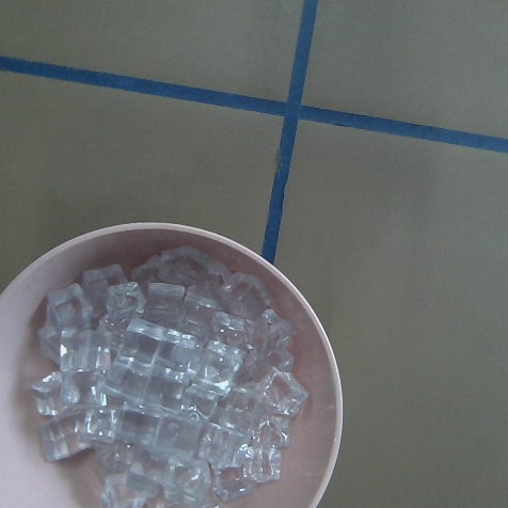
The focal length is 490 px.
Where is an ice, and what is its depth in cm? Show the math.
Location: (46, 390)
Endpoints: (46, 376), (49, 416)
Size in pixels = √((49 − 46)² + (416 − 376)²) = 40 px
Real size ≈ 2.4 cm
Distance from the camera = focal length × real size / size in pixels = 490 × 2.4 / 40 = 29.4 cm
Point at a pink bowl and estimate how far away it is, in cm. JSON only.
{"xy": [5, 363], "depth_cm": 28.6}
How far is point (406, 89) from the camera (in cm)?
35.6
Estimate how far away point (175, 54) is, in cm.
35.4
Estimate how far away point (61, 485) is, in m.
0.305
